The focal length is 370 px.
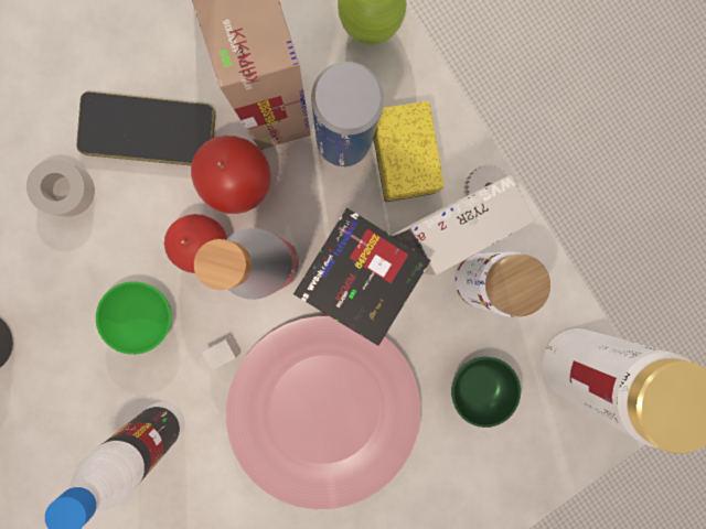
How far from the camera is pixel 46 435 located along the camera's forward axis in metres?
0.435

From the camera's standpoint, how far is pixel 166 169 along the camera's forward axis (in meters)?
0.441

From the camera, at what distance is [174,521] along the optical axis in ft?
1.458

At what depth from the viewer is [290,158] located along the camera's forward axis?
449mm

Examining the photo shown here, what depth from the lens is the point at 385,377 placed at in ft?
1.470

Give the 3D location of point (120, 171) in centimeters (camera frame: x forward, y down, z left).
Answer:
(43.8, -11.0, 27.4)

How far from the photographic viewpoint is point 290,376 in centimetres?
44.7

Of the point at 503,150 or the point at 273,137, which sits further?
the point at 503,150

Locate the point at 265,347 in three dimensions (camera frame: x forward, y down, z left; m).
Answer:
(0.436, 0.098, 0.103)

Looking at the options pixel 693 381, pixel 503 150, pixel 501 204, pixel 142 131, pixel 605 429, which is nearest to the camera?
pixel 501 204

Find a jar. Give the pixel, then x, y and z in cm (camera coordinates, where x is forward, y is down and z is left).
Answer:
[503, 283], at (36.1, 1.9, -14.6)

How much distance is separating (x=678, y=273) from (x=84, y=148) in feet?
6.259

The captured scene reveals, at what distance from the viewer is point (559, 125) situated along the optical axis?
1.430 m

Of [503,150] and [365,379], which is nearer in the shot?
[365,379]

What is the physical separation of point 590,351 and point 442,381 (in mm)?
166

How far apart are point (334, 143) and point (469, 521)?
0.482 meters

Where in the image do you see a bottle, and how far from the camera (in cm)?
(116, 466), 32.1 cm

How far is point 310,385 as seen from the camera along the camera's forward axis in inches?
17.66

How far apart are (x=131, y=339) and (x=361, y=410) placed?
28.3cm
